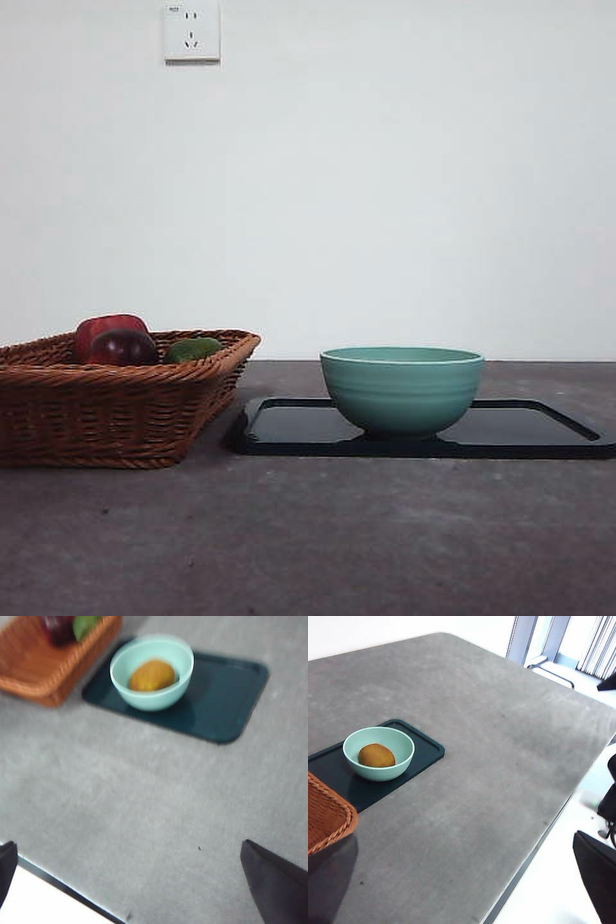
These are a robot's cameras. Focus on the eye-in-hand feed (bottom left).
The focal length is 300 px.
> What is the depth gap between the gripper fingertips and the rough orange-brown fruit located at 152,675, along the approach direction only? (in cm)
35.8 cm.
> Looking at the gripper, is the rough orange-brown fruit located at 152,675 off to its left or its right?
Right.
